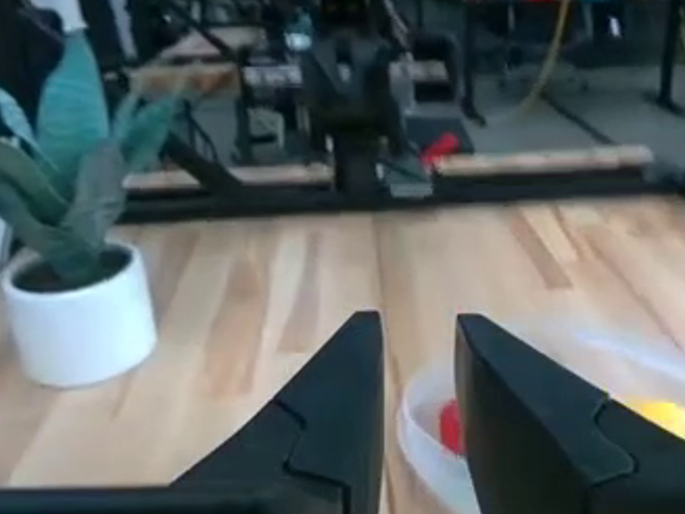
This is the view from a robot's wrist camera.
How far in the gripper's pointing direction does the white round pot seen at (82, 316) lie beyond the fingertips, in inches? 12.5 in
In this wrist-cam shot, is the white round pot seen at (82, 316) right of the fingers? no
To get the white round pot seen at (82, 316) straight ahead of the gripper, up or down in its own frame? down
